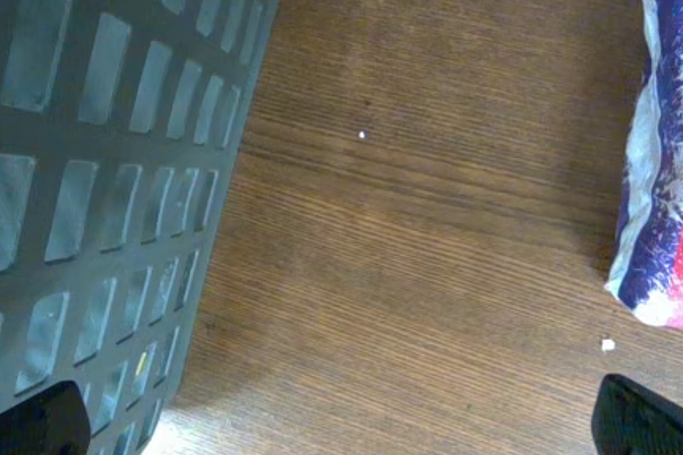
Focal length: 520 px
What move in the plane perpendicular to the gripper's axis makes the tool tip face the grey basket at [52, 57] head-on? (in centimetres) A rough figure will do.
Answer: left 6 centimeters, up 6 centimeters
remaining TCP advance to the grey basket? (in centimetres) A rough figure will do.
Answer: about 5 centimeters
